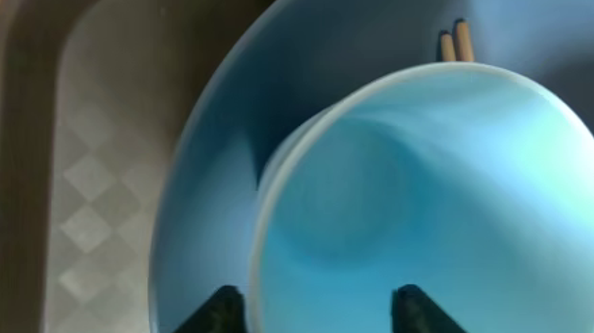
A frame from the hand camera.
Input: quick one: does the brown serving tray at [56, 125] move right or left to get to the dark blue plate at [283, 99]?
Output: Right
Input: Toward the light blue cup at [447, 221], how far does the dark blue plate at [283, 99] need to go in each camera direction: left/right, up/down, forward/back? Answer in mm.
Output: 49 millimetres right / 36 millimetres down / 4 millimetres forward
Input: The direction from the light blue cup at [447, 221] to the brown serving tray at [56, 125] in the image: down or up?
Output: Up
